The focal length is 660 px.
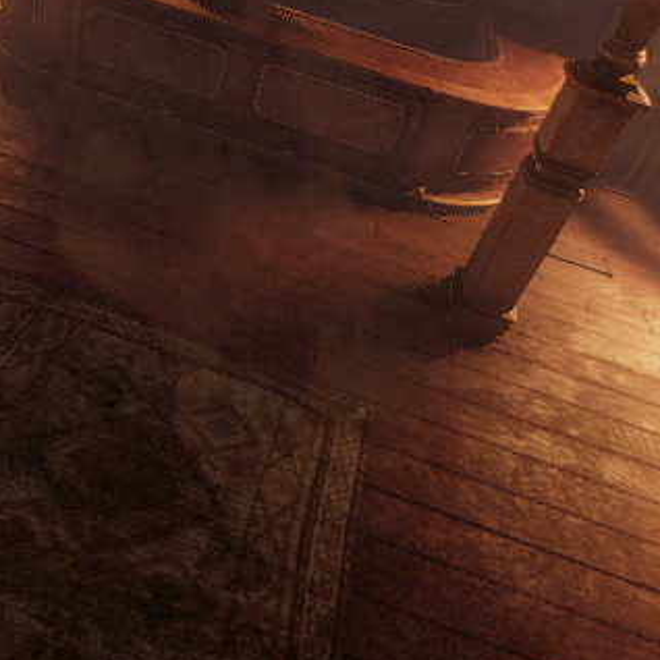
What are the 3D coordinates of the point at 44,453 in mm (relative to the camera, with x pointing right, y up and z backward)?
(-1199, -496, -2782)

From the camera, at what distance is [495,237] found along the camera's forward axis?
3.87 meters

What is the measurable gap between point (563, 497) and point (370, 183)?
2.51m

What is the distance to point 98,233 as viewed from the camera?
3.87m

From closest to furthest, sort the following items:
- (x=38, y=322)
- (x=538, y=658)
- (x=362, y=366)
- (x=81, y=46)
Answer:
(x=538, y=658) < (x=38, y=322) < (x=362, y=366) < (x=81, y=46)

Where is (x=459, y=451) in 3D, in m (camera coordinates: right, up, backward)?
(0.63, -0.57, -3.57)

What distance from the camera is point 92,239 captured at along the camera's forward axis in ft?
12.5

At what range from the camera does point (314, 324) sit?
3891 millimetres

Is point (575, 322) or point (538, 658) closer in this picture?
point (538, 658)

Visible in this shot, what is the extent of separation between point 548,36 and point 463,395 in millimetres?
4149

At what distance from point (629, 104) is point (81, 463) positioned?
2984 millimetres

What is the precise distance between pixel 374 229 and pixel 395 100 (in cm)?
93

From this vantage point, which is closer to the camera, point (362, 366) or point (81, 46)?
point (362, 366)

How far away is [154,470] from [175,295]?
113 cm

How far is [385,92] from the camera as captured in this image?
4.57 m

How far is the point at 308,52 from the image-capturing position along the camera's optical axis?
14.3 feet

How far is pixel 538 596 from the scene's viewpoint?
10.3 feet

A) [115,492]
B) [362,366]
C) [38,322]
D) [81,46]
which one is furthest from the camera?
[81,46]

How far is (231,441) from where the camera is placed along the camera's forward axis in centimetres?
312

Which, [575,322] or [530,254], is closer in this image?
[530,254]

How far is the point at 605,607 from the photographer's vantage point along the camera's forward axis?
3.22m

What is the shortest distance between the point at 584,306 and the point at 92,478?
3519mm

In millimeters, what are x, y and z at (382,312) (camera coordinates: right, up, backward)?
(305, 141, -4151)
